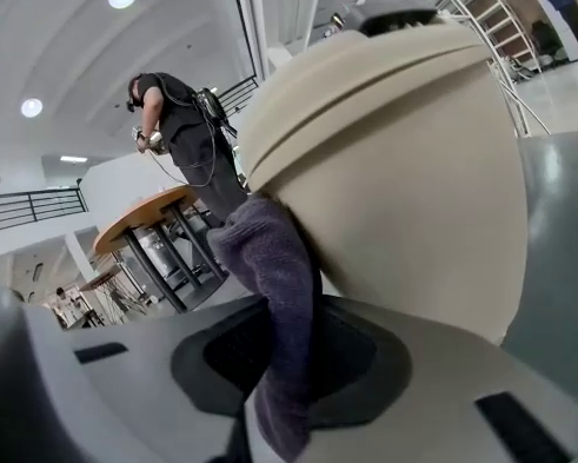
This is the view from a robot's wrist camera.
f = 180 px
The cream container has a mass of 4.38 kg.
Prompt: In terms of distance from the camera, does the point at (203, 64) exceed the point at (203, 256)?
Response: Yep

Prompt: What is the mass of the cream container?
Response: The cream container has a mass of 4.38 kg.

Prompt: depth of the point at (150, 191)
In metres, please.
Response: About 3.22 metres.

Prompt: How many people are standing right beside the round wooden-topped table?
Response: One person

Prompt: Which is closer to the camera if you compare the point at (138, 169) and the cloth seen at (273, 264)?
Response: The cloth seen at (273, 264) is closer to the camera.

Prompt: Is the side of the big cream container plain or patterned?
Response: Plain

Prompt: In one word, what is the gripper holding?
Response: Cloth

